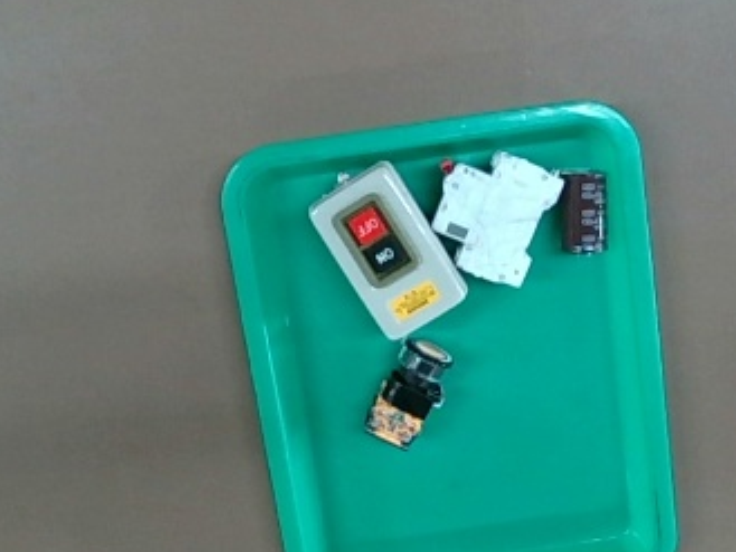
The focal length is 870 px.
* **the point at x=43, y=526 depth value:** 62.7cm
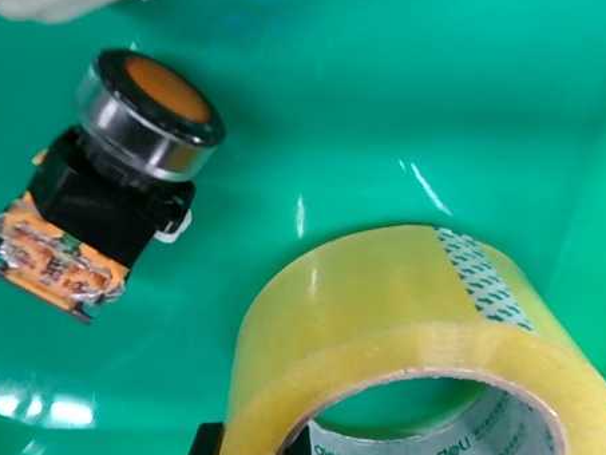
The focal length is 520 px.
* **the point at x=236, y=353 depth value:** 16.7cm
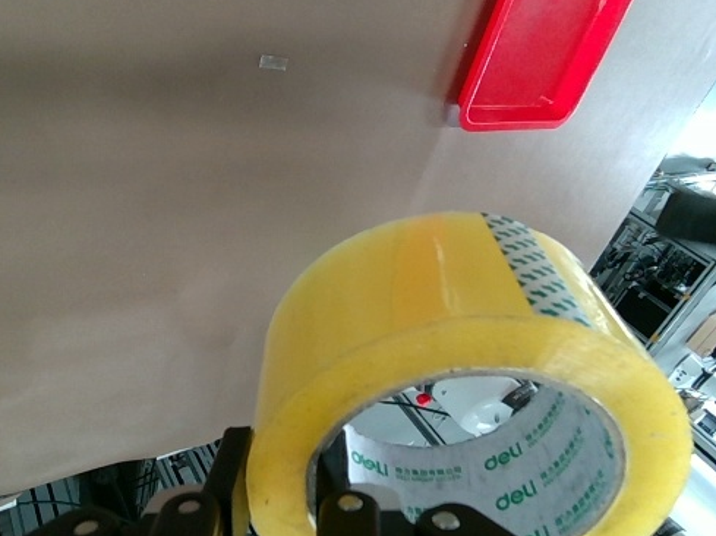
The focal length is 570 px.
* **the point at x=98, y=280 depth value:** 60.4cm
